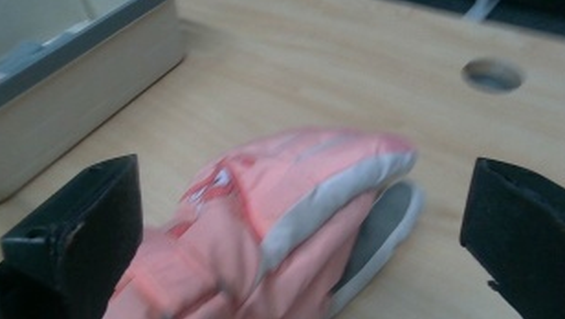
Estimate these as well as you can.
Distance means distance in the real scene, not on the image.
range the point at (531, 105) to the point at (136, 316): 13.5 in.
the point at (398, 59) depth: 15.6 in.
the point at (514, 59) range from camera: 15.1 in.
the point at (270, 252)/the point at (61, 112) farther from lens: The point at (61, 112).
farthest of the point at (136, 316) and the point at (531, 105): The point at (531, 105).
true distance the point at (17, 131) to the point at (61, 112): 1.4 in.
